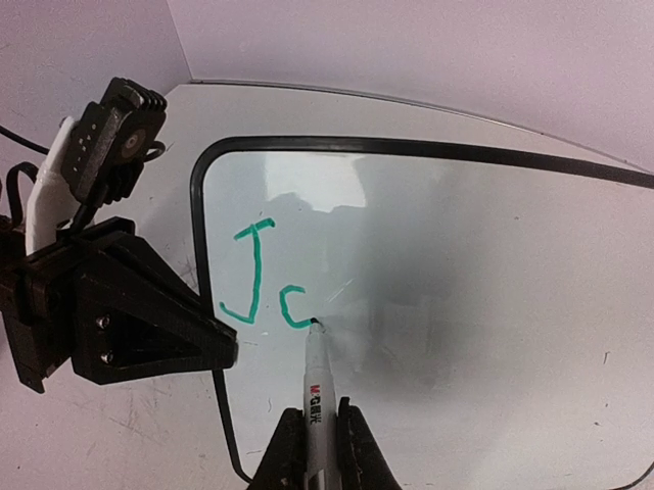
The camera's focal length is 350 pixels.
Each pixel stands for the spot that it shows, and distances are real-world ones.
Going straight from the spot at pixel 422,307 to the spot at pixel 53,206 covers 0.165 m.
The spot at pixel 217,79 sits 0.662 m from the camera.
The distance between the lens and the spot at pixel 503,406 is 0.145 m.
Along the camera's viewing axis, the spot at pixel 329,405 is 0.094 m out.
